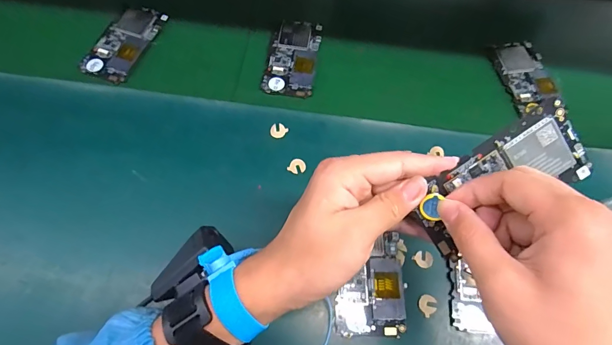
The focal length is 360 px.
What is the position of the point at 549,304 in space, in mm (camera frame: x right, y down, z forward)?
(120, 65, 178)

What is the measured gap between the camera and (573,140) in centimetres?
25.7

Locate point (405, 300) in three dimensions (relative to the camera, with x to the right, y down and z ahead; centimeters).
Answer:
(9.7, 12.5, 35.2)

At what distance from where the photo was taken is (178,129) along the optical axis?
16.25 inches

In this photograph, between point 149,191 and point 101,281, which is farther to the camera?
point 149,191

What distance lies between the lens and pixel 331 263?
228 millimetres

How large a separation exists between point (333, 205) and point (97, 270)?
273 millimetres

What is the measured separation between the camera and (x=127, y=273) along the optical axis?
0.368 m

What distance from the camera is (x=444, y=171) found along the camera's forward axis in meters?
0.257

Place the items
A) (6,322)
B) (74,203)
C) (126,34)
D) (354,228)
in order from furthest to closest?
(126,34)
(74,203)
(6,322)
(354,228)

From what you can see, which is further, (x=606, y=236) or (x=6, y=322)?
(x=6, y=322)

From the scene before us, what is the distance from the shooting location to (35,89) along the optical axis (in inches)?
15.49

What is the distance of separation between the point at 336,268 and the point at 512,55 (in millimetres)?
438

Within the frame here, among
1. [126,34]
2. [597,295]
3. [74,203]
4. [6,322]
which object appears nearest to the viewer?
[597,295]

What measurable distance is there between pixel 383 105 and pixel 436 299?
11.11 inches

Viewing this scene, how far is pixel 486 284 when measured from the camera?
0.198 meters

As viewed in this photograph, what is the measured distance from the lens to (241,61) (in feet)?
1.576

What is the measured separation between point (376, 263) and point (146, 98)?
0.315 m

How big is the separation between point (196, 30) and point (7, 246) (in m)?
0.337

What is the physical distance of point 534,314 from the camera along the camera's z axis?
18.0cm

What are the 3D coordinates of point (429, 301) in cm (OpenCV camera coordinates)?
(12.2, 12.7, 35.6)

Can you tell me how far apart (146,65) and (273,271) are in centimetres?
35.5
